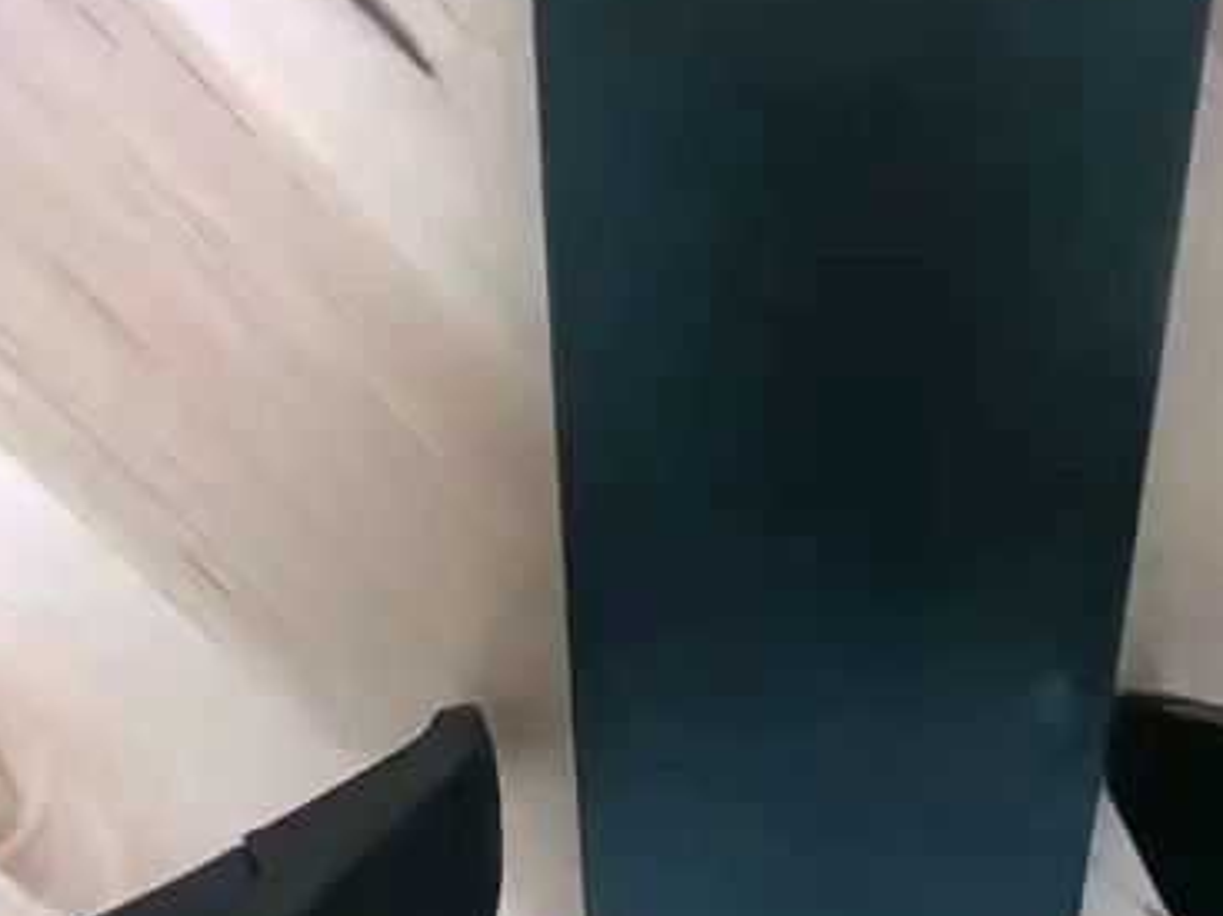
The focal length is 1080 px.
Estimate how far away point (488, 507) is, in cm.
9.9
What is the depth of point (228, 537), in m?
0.102
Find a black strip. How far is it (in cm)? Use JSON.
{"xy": [868, 131], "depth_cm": 8.2}
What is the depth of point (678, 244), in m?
0.086
